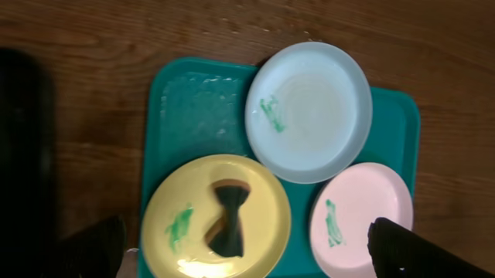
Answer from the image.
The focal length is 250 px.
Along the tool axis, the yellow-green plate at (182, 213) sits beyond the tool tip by 6.8 in.
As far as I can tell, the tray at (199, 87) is 12.5 in from the camera.
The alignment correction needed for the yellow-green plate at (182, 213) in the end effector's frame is 3.3 in to the left and 6.0 in down.
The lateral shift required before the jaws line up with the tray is 2.4 in to the left.
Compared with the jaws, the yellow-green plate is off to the left.
